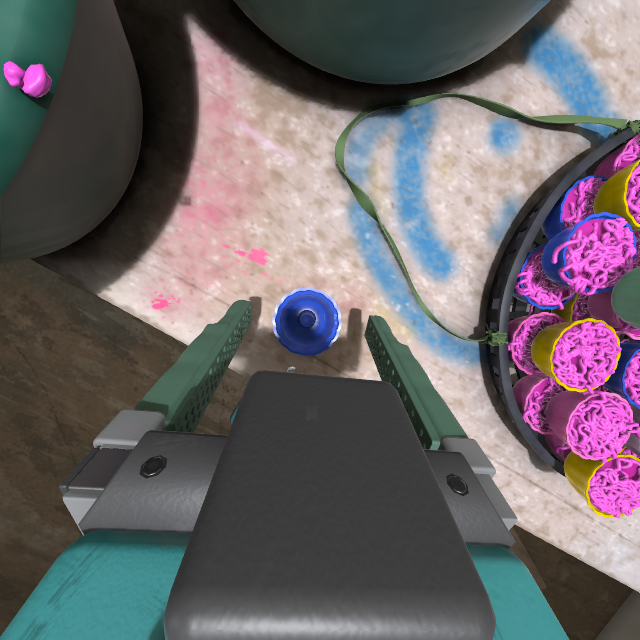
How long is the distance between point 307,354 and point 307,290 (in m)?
0.06

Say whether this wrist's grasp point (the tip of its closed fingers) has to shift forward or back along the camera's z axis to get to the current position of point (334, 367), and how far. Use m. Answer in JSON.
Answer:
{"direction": "forward", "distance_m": 0.073}

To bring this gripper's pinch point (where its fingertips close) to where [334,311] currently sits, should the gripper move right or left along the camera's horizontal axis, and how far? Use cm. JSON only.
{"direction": "right", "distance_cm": 2.0}

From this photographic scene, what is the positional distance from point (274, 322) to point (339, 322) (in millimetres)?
56

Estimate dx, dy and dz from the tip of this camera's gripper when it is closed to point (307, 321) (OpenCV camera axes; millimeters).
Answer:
(-4, 2, 47)

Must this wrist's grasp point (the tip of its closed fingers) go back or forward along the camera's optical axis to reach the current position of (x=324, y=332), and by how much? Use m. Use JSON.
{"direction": "forward", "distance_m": 0.060}

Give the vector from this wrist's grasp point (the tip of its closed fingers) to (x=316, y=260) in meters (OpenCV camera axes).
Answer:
(0.004, -0.056, 0.059)

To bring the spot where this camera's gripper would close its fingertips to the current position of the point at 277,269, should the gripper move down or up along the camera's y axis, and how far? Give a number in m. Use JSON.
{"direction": "up", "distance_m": 0.047}

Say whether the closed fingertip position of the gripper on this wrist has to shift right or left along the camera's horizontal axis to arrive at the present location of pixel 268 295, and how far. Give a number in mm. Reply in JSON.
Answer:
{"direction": "left", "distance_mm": 42}

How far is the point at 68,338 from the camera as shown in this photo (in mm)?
935

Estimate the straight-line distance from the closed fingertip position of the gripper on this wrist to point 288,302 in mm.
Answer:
49

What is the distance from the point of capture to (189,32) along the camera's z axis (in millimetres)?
200

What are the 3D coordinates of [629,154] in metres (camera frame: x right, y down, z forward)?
(0.260, -0.139, 0.201)

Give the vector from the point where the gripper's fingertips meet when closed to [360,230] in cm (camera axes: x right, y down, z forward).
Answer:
(4.5, -8.4, 5.9)

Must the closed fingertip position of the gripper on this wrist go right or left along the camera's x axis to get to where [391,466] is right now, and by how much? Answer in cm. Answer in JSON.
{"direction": "right", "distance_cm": 1.7}

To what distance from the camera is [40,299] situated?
912mm

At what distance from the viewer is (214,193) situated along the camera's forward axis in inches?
8.48

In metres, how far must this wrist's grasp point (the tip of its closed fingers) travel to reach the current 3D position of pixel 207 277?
0.12

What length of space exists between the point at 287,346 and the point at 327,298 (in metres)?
0.05

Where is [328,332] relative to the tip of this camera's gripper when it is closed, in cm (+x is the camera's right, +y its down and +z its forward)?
(1.5, 1.2, 5.4)
